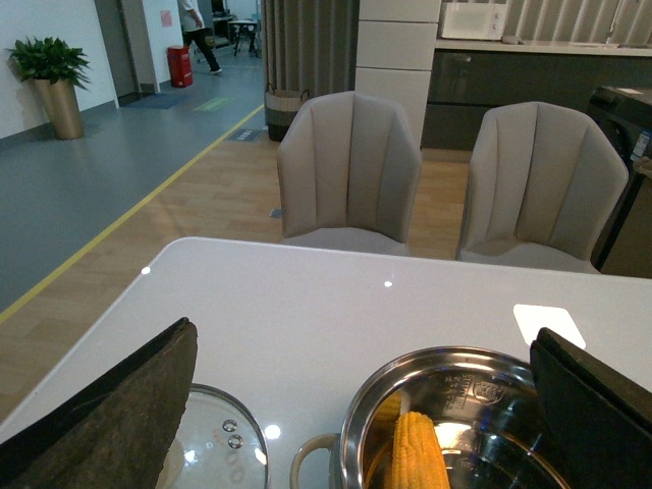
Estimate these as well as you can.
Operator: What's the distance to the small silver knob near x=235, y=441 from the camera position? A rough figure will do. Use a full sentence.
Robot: The estimated depth of the small silver knob near x=235, y=441 from the camera is 462 mm.
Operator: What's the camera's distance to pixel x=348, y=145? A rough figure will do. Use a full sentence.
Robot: Pixel x=348, y=145 has a depth from the camera of 1407 mm.
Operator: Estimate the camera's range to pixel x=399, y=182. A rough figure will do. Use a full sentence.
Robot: Pixel x=399, y=182 is at a depth of 1338 mm.
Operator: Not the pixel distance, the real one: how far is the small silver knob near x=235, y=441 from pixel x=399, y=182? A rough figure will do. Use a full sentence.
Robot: Measured in 3D, the distance from the small silver knob near x=235, y=441 to pixel x=399, y=182 is 1040 mm.
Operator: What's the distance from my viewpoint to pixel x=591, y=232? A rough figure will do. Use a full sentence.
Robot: The z-distance from the camera to pixel x=591, y=232 is 1299 mm.
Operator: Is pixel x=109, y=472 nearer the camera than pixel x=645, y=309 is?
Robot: Yes
